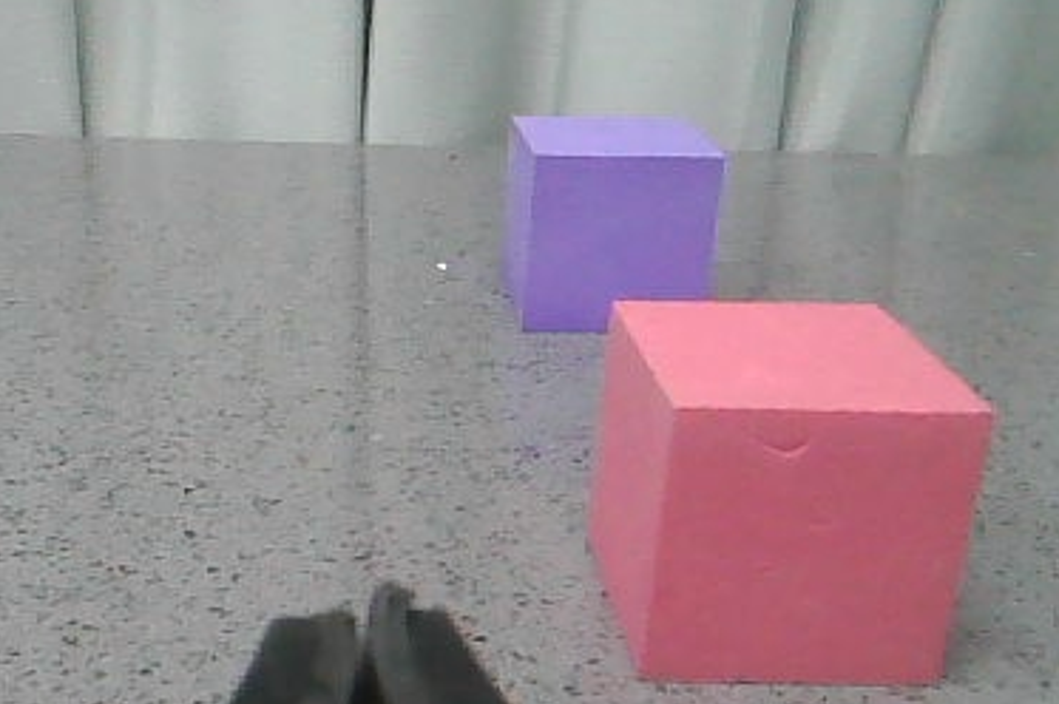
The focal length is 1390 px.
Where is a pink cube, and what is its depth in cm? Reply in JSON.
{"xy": [793, 447], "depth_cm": 26.0}
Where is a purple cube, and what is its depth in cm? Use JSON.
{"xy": [611, 197], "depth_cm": 44.7}
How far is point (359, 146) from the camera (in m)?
0.711
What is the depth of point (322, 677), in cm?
10.6
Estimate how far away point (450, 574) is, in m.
0.317
